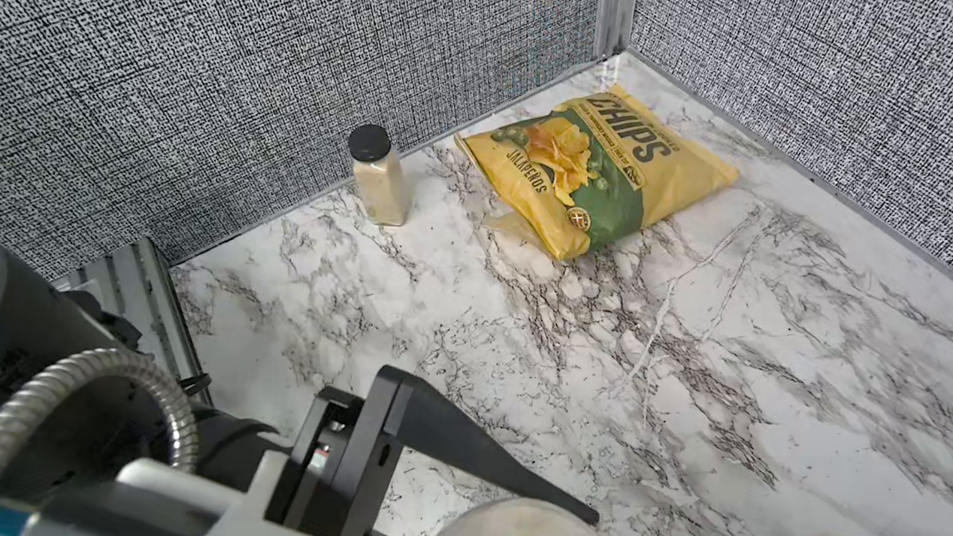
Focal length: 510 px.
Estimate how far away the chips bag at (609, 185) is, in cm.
57.7
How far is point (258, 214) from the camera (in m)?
0.69
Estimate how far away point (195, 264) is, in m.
0.59
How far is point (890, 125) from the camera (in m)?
0.57
